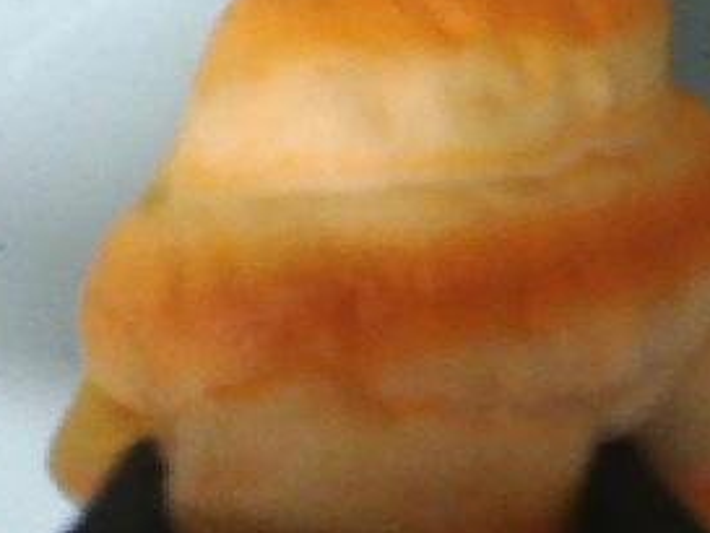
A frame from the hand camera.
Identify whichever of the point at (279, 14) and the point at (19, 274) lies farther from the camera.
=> the point at (19, 274)
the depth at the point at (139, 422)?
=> approximately 0.116 meters
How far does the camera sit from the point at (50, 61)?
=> approximately 0.136 meters
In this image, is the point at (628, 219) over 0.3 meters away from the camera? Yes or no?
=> no
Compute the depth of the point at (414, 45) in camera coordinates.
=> approximately 0.111 meters
